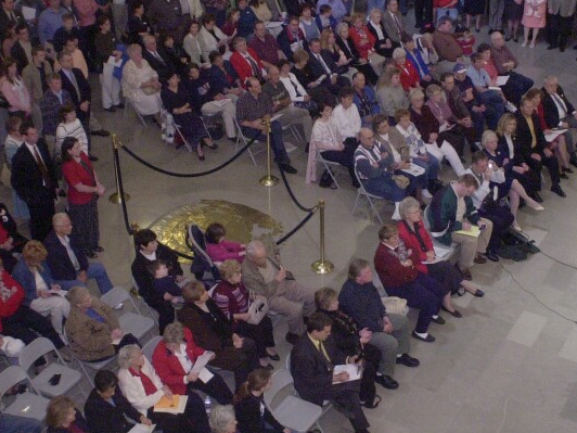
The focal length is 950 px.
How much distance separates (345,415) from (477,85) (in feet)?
19.4

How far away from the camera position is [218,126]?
39.9 ft

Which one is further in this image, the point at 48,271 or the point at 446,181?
the point at 446,181

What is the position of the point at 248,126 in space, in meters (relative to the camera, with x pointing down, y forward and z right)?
(-1.06, 11.26, -0.46)

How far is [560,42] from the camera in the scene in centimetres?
1461

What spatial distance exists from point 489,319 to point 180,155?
4618 mm

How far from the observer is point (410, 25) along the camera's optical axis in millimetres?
15749

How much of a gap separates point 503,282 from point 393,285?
1.51 meters

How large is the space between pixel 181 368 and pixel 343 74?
620 cm

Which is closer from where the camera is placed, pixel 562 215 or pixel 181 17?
pixel 562 215

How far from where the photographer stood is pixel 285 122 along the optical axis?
1161cm

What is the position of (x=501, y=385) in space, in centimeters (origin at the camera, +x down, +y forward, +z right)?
(147, 821, 185)

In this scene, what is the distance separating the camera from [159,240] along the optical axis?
1013 centimetres

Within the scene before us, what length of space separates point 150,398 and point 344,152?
4.41 metres

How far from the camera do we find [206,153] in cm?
1191

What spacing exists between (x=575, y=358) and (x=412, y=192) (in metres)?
2.83

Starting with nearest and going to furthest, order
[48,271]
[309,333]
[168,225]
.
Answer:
[309,333], [48,271], [168,225]

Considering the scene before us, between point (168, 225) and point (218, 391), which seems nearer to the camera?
point (218, 391)

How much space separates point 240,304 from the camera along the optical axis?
320 inches

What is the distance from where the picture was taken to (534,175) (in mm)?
10753

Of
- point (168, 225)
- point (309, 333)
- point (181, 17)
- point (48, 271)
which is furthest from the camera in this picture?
point (181, 17)

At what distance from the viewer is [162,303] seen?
8438 mm

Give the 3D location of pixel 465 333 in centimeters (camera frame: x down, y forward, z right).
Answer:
(109, 884, 165)
